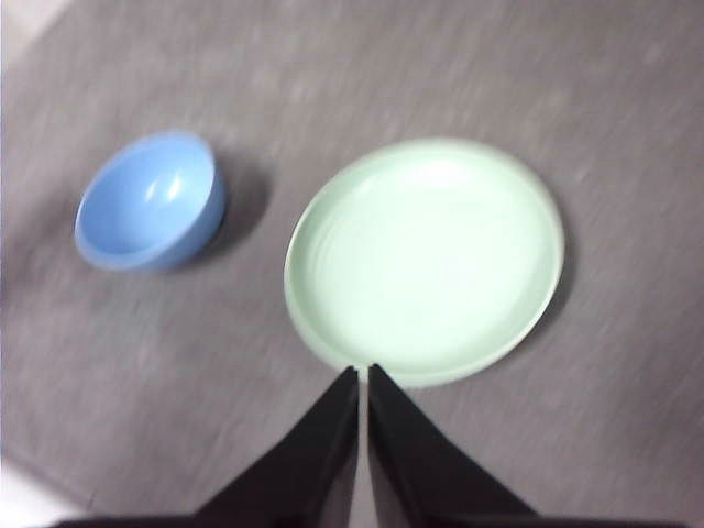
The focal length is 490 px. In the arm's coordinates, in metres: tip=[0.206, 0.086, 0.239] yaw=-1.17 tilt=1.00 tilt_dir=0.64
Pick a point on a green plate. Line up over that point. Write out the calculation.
Green plate: at (425, 257)
Going straight down, the gripper lands at: (481, 507)
Offset right in the image ≈ -0.019 m
Offset up in the image ≈ 0.170 m
Image right, in the arm's axes = (cos(yaw), sin(yaw)) = (cos(-1.17), sin(-1.17)) = (0.390, -0.921)
Image up, in the arm's axes = (-sin(yaw), cos(yaw)) = (0.921, 0.390)
Move = offset right × image right + offset up × image up = -0.019 × (0.390, -0.921) + 0.170 × (0.921, 0.390) = (0.149, 0.084) m
Target = tip + move = (0.206, 0.086) + (0.149, 0.084) = (0.355, 0.170) m
Length of the move = √(0.149² + 0.084²) = 0.171 m
Lined up already (within 0.02 m)? 0.171 ≥ 0.02, so no
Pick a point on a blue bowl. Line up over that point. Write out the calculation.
Blue bowl: at (150, 200)
Going straight down, the gripper lands at: (481, 507)
Offset right in the image ≈ -0.280 m
Offset up in the image ≈ 0.274 m
Image right, in the arm's axes = (cos(yaw), sin(yaw)) = (cos(-1.17), sin(-1.17)) = (0.390, -0.921)
Image up, in the arm's axes = (-sin(yaw), cos(yaw)) = (0.921, 0.390)
Move = offset right × image right + offset up × image up = -0.280 × (0.390, -0.921) + 0.274 × (0.921, 0.390) = (0.143, 0.365) m
Target = tip + move = (0.206, 0.086) + (0.143, 0.365) = (0.349, 0.451) m
Length of the move = √(0.143² + 0.365²) = 0.392 m
Lined up already (within 0.02 m)? 0.392 ≥ 0.02, so no
